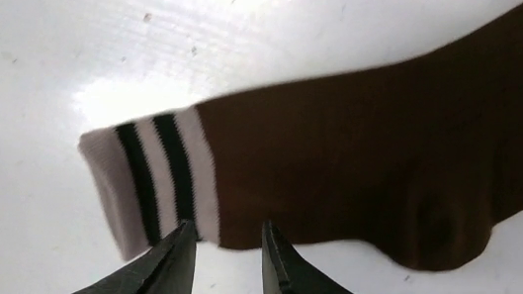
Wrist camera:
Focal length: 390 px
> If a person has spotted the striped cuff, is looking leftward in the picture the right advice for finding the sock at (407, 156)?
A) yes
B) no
B
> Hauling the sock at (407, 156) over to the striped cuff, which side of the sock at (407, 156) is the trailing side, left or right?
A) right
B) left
A
